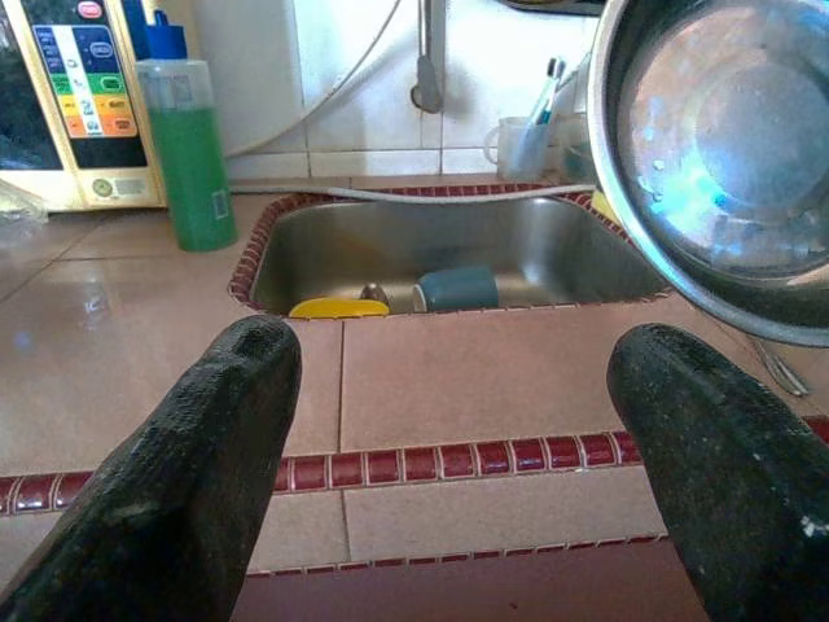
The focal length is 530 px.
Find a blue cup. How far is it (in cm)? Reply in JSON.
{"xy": [456, 287], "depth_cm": 64.8}
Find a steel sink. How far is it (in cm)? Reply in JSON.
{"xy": [454, 248], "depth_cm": 72.8}
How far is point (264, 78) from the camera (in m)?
0.672
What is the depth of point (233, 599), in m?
0.074
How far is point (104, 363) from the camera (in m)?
0.350
